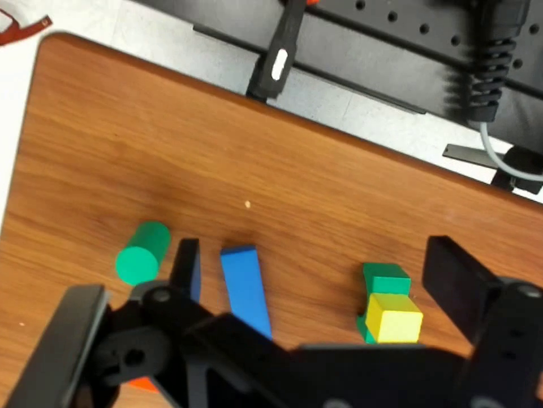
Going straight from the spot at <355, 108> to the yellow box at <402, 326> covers 77.1 cm.
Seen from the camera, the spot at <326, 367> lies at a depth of 8.5 cm.
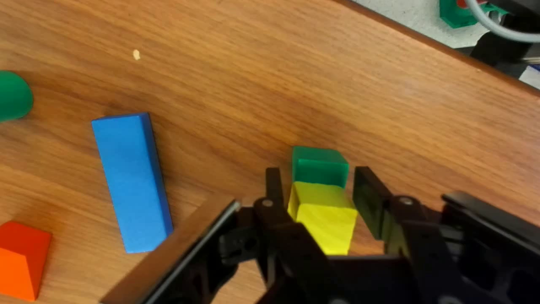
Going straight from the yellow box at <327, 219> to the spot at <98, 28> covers 17.0 cm.
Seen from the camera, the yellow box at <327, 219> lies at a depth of 15.7 cm.
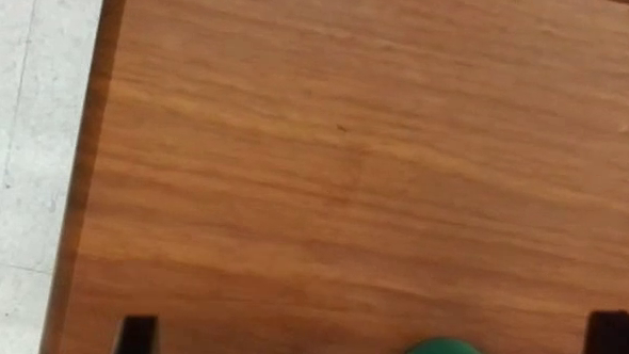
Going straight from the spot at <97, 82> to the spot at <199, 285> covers 6.9 cm.
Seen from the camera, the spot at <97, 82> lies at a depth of 23.2 cm.
